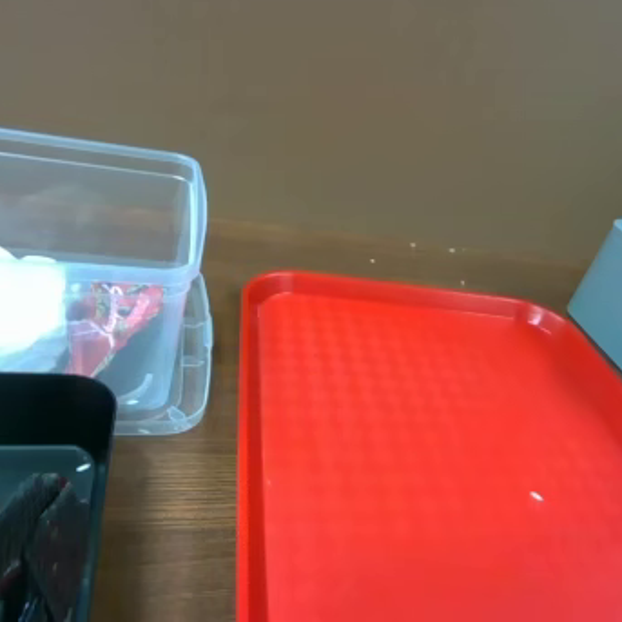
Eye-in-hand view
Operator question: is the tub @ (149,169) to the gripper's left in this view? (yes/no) yes
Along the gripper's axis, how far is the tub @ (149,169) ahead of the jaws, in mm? 344 mm
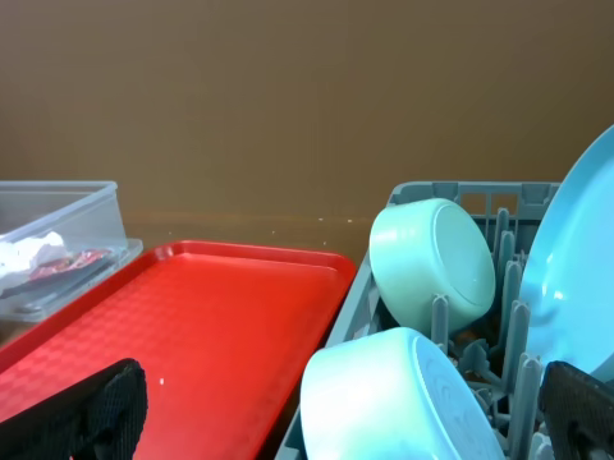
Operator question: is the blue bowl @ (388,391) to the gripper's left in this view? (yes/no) no
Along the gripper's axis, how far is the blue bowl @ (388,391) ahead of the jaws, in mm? 53 mm
